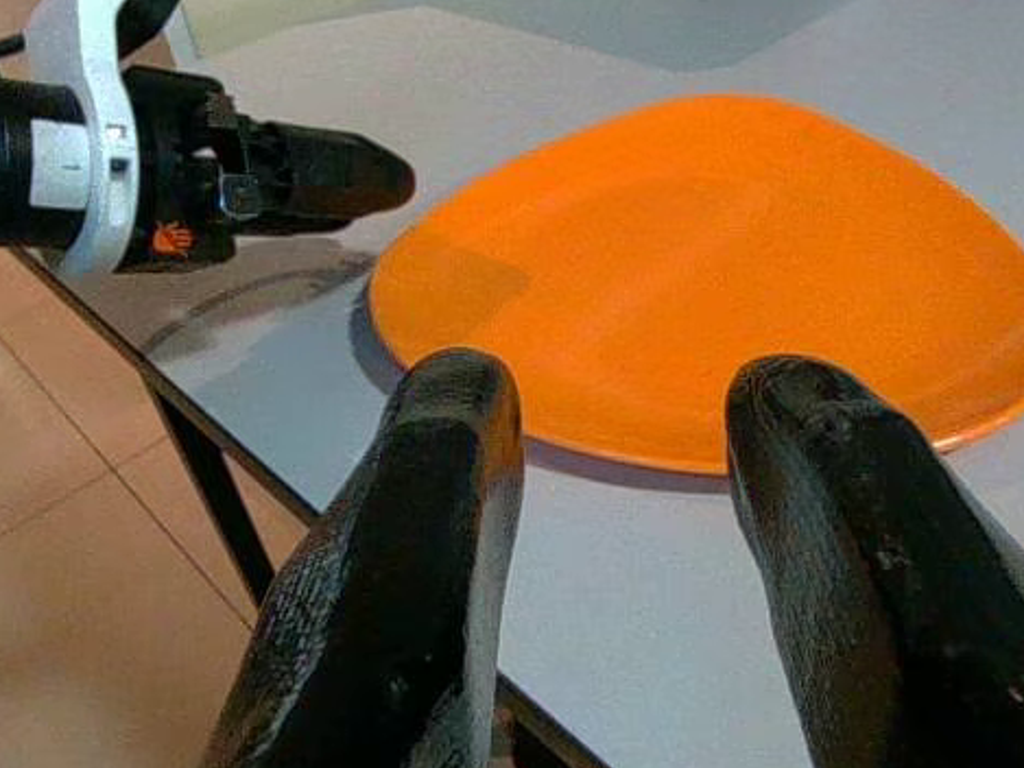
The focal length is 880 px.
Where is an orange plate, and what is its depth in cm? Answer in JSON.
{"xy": [688, 238], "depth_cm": 34.4}
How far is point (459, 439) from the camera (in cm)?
7.5
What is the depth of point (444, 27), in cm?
57.2
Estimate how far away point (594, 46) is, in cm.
51.9
